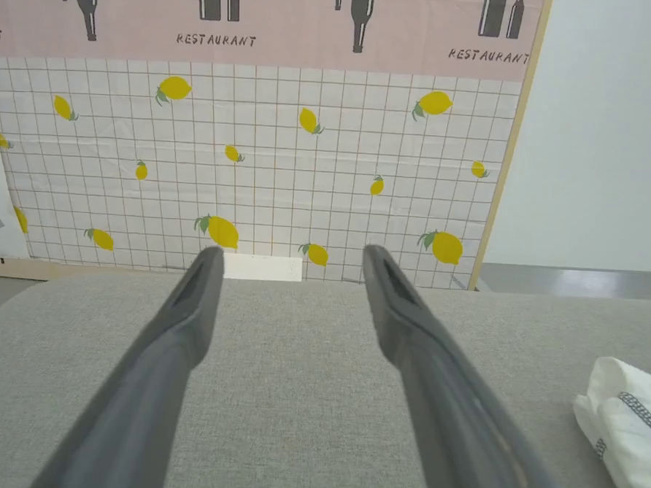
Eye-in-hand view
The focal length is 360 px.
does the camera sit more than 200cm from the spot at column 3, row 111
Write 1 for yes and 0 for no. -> 0
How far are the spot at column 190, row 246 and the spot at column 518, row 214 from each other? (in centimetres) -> 99.0
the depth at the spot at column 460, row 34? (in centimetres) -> 79.2
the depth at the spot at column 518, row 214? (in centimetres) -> 117.7
